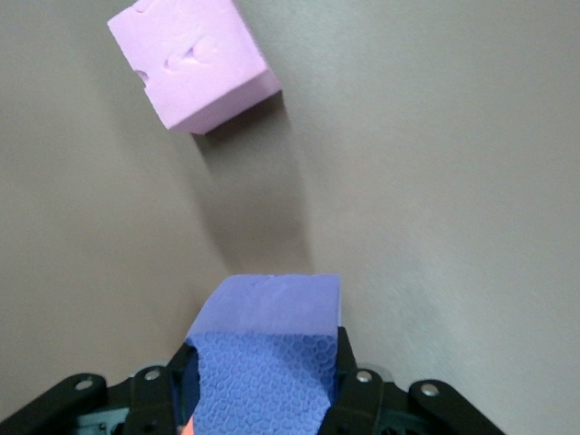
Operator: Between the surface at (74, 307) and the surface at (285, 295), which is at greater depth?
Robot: The surface at (74, 307) is further away.
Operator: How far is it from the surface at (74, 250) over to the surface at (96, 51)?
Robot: approx 14.5 cm
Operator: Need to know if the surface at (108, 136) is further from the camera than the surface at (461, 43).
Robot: yes
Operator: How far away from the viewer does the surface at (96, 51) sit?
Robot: Roughly 24.1 cm.
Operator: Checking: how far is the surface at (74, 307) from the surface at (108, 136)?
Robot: It comes to 14.0 cm.
